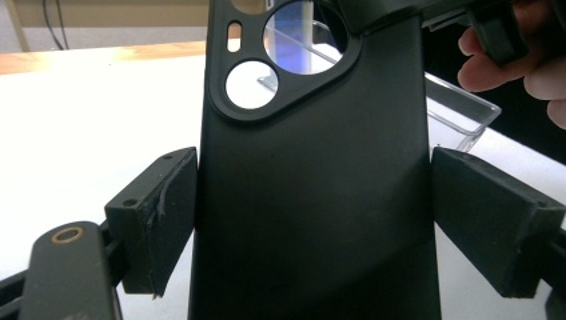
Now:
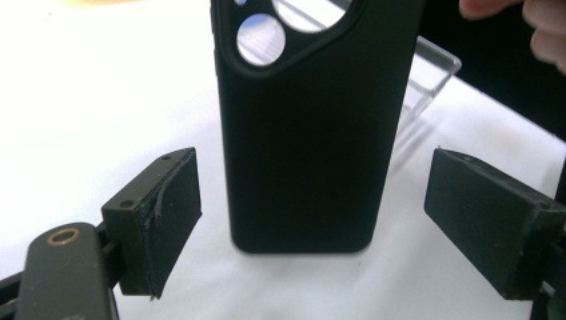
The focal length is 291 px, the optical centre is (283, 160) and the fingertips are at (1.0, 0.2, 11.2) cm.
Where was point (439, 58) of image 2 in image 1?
[477, 103]
